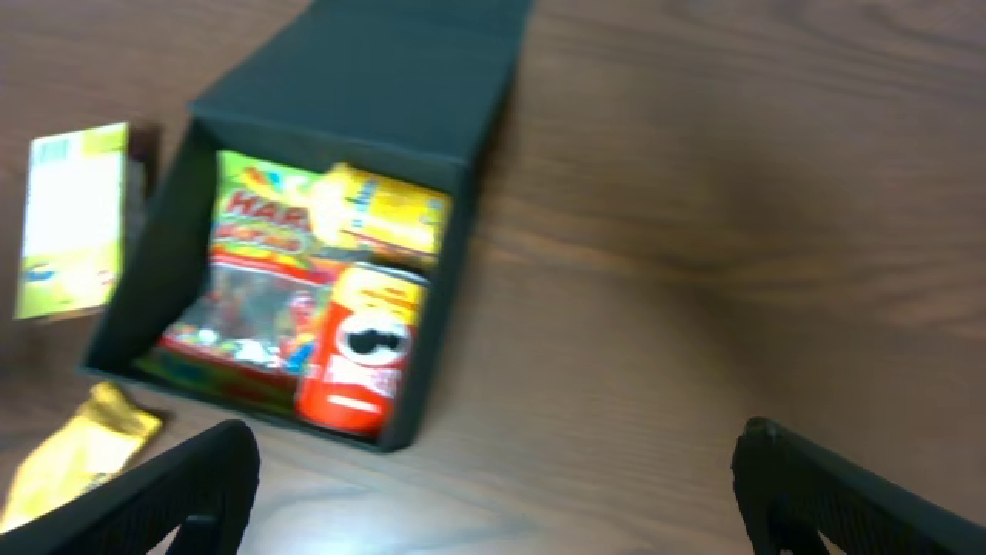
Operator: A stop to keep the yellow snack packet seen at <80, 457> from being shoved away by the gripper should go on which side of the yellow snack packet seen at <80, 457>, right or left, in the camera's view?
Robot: left
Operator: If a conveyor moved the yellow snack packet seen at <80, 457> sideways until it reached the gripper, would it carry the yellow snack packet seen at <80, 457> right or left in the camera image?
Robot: right
